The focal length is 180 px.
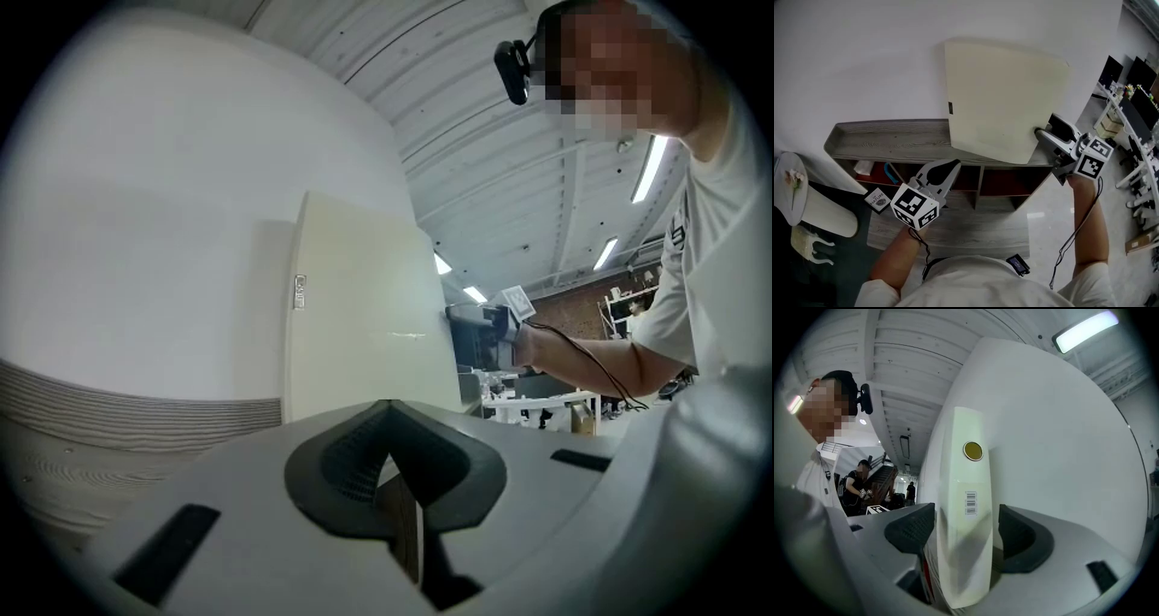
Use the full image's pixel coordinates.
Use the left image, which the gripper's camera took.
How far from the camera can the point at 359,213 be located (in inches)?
9.60

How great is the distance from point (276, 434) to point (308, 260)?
0.164 meters

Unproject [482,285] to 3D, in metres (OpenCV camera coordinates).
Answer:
(2.276, -0.546, 3.951)

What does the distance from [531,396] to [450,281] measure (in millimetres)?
2554

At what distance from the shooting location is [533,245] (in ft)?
8.292

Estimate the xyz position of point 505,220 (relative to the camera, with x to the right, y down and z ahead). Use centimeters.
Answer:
(160.0, -116.5, 203.5)

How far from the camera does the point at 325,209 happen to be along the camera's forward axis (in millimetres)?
215

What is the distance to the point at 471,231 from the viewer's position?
89.71 inches

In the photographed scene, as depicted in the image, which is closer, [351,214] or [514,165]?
[351,214]

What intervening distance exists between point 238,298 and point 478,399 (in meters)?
0.441

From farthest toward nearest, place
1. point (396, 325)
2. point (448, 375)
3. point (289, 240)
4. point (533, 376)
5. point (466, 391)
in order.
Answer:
point (533, 376), point (466, 391), point (289, 240), point (448, 375), point (396, 325)

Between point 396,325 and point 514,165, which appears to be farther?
point 514,165

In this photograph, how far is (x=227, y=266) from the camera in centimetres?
18.1

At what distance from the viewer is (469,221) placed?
2.096 m

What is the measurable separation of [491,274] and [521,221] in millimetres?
1543

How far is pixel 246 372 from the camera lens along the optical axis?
6.78 inches

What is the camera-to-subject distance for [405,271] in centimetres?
23.7
